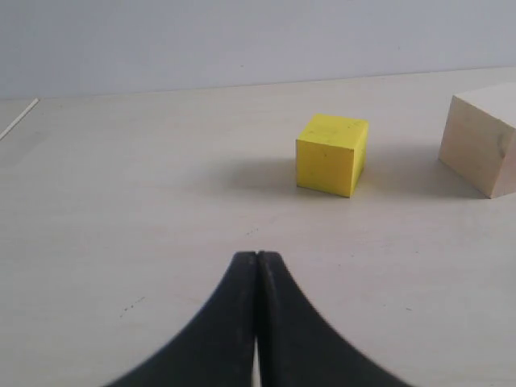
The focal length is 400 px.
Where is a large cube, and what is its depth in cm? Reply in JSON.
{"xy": [483, 141], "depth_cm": 38.8}
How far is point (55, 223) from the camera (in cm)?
40.9
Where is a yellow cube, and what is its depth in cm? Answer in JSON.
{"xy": [330, 154], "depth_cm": 38.9}
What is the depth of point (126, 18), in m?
0.59
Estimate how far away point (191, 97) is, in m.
0.64
